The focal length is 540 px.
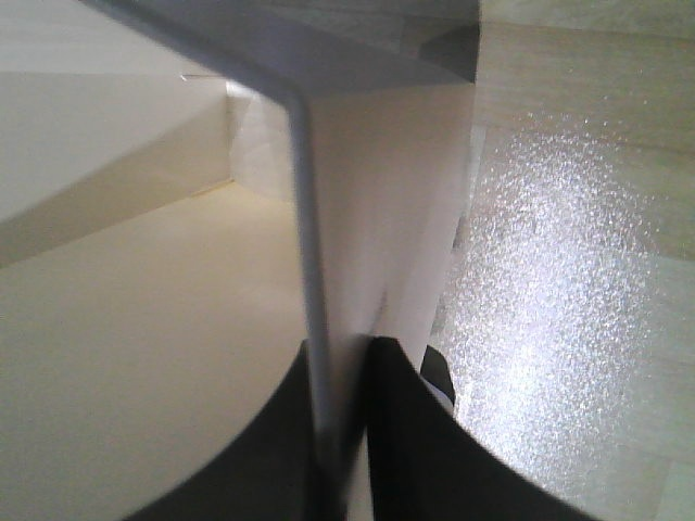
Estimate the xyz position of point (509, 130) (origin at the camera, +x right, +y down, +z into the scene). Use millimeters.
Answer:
(201, -141, 682)

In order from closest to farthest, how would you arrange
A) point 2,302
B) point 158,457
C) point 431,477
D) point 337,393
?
point 431,477 < point 337,393 < point 158,457 < point 2,302

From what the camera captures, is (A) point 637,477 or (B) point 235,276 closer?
(B) point 235,276

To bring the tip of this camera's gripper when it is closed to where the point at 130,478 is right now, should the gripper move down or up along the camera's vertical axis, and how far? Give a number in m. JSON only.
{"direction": "down", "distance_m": 0.063}

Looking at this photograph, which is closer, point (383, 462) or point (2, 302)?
point (383, 462)

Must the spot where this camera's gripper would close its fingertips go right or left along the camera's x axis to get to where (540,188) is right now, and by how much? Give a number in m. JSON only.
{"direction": "right", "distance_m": 0.238}

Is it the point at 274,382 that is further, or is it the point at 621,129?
the point at 621,129

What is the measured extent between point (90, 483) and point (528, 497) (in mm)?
197

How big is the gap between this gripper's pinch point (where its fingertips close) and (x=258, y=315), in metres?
0.217

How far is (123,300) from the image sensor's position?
1.101ft

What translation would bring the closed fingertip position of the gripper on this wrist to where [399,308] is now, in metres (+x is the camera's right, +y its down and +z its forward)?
(0.015, -0.009, 0.049)

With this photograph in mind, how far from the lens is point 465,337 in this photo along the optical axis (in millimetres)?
726

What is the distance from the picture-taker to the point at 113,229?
432 millimetres

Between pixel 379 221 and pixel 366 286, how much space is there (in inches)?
0.58

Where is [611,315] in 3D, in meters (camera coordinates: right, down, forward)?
(0.322, 0.090, 0.671)

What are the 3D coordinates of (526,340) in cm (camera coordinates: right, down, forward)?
(22.8, 12.7, 70.4)

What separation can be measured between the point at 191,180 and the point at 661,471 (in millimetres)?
660

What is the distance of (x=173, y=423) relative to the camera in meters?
0.245

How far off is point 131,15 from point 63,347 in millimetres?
249

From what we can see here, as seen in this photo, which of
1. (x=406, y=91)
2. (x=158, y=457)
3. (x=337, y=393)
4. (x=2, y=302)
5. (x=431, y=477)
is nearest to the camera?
(x=431, y=477)

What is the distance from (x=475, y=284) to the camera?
71.5 cm

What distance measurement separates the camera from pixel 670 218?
25.26 inches

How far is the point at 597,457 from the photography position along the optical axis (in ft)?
2.282

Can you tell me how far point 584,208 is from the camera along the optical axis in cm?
66.8

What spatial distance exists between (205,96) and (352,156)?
1.472ft

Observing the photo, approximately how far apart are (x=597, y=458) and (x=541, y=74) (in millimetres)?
491

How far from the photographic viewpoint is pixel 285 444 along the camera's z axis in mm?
75
